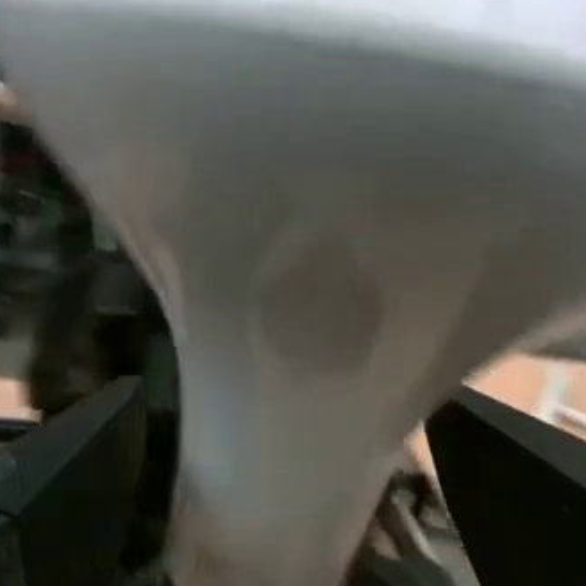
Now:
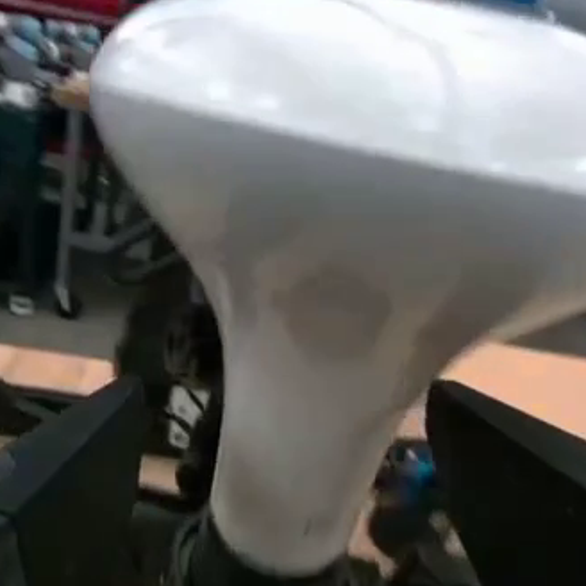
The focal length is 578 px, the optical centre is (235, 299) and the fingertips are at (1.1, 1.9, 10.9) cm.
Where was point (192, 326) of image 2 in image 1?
[98, 339]
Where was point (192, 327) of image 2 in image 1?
[98, 341]
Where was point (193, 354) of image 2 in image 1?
[100, 371]
